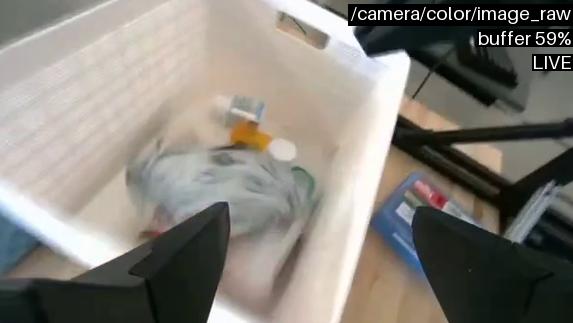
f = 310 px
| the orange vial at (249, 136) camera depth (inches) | 17.9 |
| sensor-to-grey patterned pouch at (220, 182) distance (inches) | 12.1 |
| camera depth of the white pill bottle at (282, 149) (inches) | 16.1 |
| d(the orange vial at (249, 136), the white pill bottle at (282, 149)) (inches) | 2.8 |
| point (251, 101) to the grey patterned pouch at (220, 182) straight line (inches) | 7.8 |
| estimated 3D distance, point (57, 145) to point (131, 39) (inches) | 5.1 |
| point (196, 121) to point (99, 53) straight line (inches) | 8.3 |
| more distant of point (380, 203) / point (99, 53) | point (380, 203) |
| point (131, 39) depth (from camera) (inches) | 12.8 |
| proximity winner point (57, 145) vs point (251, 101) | point (57, 145) |
